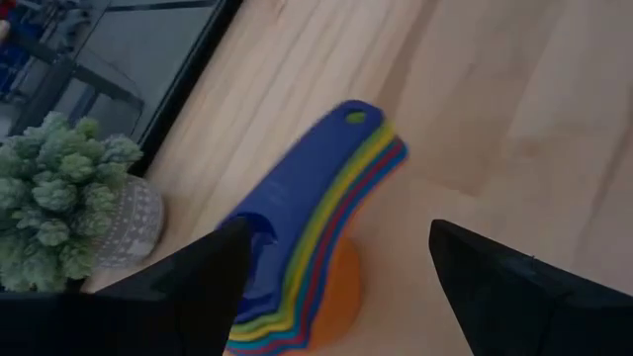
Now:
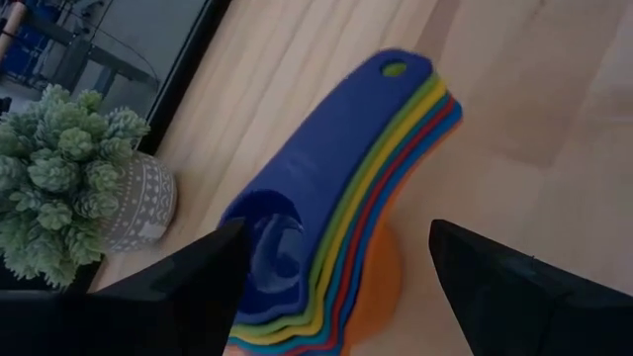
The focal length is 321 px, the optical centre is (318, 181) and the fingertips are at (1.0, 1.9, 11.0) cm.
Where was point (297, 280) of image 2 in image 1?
[272, 287]
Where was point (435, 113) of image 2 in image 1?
[386, 152]
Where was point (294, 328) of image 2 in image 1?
[270, 325]
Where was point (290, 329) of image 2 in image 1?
[266, 327]
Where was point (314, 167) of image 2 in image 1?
[289, 194]
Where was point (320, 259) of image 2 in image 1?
[292, 267]
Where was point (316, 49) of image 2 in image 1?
[295, 91]
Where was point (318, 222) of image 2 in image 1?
[291, 238]
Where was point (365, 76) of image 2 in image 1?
[332, 123]
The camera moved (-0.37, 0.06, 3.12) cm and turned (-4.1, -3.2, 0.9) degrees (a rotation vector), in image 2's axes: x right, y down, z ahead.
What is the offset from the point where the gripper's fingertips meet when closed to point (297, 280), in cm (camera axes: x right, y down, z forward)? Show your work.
In image 1: (272, 287)
Lens distortion: small
Corrected for the turn = (272, 287) rotated by (4.1, 3.2, -0.9) degrees = (292, 262)
Disparity in y = 262 − 280 = -18 px
Pixels from centre = 262 − 181 = 81 px
Depth = (focal length × move down − pixels from centre × move ahead) ÷ disparity = (321 × 0.06 − 81 × 3.12) ÷ (-18) = (19.26 − 252.72) ÷ (-18) = -233.46 ÷ (-18) = 13.0 cm
Right of the camera = (x − centre x) × depth ÷ focal length = (297 − 318) × 13.0 ÷ 321 = -0.9 cm
Down from the camera = (y − centre y) × depth ÷ focal length = (280 − 181) × 13.0 ÷ 321 = 4.0 cm
Offset = (right, down, depth) − fingertips = (-0.9, 4.0, 13.0) − (1.0, 1.9, 11.0) = (-1.9, 2.1, 2.0) cm
If I closed now, would that point be between the fingertips? no
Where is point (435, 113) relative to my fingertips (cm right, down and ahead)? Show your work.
In image 1: (386, 152)
Lens distortion: small
Corrected for the turn = (386, 152) rotated by (4.1, 3.2, -0.9) degrees = (405, 127)
Disparity in x = 405 − 435 = -30 px
Pixels from centre = 405 − 318 = 87 px
Depth = (focal length × move right − pixels from centre × move ahead) ÷ disparity = (321 × (-0.37) − 87 × 3.12) ÷ (-30) = (-118.77 − 271.44) ÷ (-30) = -390.21 ÷ (-30) = 13.0 cm
Right of the camera = (x − centre x) × depth ÷ focal length = (435 − 318) × 13.0 ÷ 321 = 4.7 cm
Down from the camera = (y − centre y) × depth ÷ focal length = (113 − 181) × 13.0 ÷ 321 = -2.8 cm
Offset = (right, down, depth) − fingertips = (4.7, -2.8, 13.0) − (1.0, 1.9, 11.0) = (3.7, -4.7, 2.0) cm
If I closed now, would that point be between the fingertips? no
